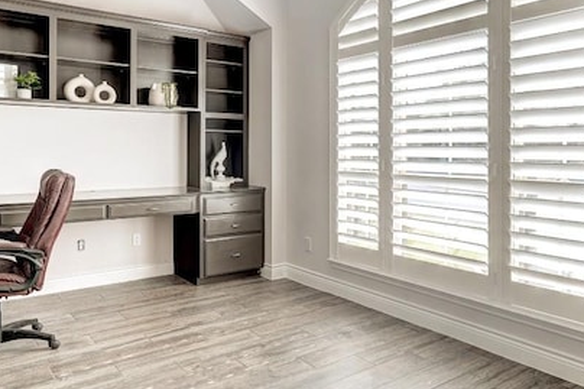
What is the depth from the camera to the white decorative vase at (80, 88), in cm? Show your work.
Edges: (63, 88), (94, 88)
Physical span across the view ≈ 27.3 cm
Span in the image = 94 − 63 = 31 px
Focal length ≈ 480 px
Depth = focal length × physical span / span in the image = 480 × 27.3 / 31 = 422.7 cm
